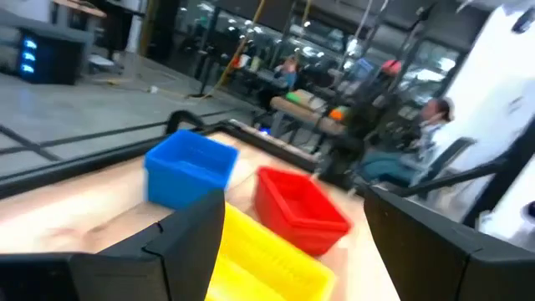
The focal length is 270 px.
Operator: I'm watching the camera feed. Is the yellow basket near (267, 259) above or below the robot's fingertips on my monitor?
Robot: below
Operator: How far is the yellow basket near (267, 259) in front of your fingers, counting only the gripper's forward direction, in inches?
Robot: about 5.7in
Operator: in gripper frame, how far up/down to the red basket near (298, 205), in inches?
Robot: down 8.4in
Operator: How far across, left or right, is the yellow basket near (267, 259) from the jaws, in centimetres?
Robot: left 1.3cm
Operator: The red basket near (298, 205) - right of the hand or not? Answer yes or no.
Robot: yes
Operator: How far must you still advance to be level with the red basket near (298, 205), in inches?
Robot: about 14.0in
